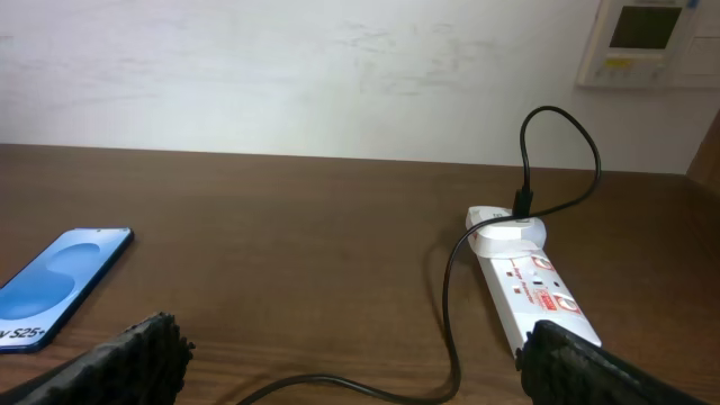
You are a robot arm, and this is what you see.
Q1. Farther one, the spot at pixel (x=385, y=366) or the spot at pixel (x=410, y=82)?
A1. the spot at pixel (x=410, y=82)

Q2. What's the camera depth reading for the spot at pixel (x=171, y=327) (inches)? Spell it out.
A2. four inches

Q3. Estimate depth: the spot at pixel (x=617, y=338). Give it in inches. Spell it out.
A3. twelve inches

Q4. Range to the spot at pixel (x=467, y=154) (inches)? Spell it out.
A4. twenty-five inches

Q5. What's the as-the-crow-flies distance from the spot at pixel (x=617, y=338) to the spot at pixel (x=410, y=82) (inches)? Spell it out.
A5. seventeen inches

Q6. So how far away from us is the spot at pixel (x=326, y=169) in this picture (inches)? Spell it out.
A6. twenty-three inches

